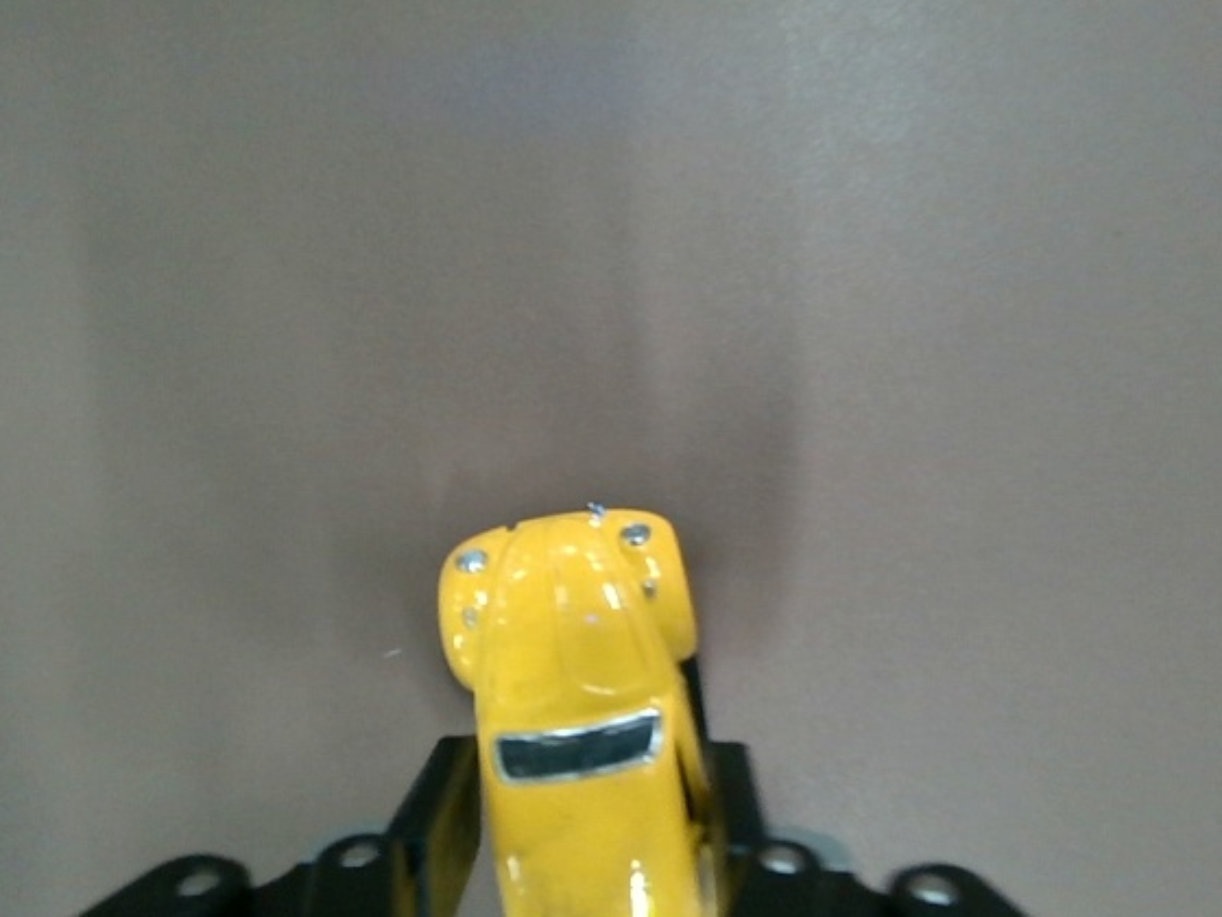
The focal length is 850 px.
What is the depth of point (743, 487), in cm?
17.2
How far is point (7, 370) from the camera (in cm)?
17.0
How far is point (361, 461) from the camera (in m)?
0.172
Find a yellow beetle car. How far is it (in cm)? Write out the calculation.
Position in the image: (579, 739)
Edge pixels: (482, 780), (698, 738)
Span in the image = sqrt((698 - 482)^2 + (780 - 738)^2) = 220 px
Real span ≈ 3.9 cm
Depth = focal length * real span / span in the image = 850 * 3.9 / 220 = 15.1 cm
